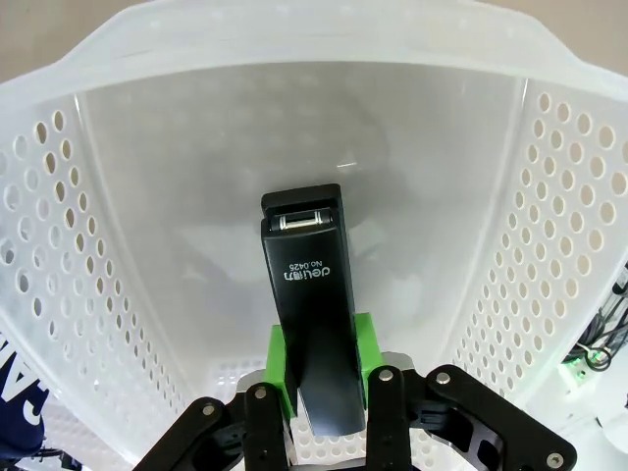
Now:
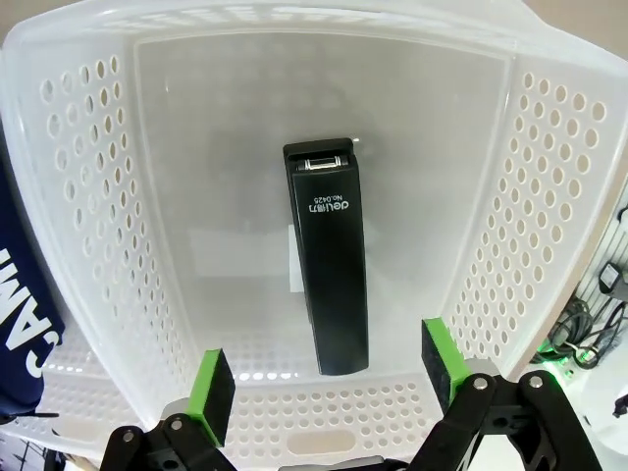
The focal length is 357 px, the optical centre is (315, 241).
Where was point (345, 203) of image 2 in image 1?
[326, 269]
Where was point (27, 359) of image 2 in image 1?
[24, 409]
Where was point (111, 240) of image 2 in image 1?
[81, 313]
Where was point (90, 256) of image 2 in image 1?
[59, 337]
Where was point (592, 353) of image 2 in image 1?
[603, 354]
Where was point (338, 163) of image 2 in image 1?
[317, 220]
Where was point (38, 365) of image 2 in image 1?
[35, 413]
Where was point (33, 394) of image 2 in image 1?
[33, 440]
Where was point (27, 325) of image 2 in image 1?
[20, 375]
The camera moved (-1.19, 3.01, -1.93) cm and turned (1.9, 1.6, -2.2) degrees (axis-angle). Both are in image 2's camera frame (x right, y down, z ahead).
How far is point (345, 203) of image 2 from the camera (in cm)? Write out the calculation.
Same point in image 1: (326, 269)
Lens distortion: small
Corrected for the turn = (326, 269) rotated by (-1.9, -1.6, 2.2) degrees = (315, 281)
Shift in y = 281 − 203 = 78 px
Pixels from centre = 281 − 241 = 40 px
Depth = (focal length × move down − pixels from centre × move ahead) / shift = (357 × 3.01 − 40 × (-1.93)) / 78 = (1074.57 − (-77.2)) / 78 = 1151.77 / 78 = 14.8 cm
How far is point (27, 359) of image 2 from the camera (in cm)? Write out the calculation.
Same point in image 1: (24, 409)
Lens distortion: too large to triangulate
Depth by eye ≈ 16.5 cm
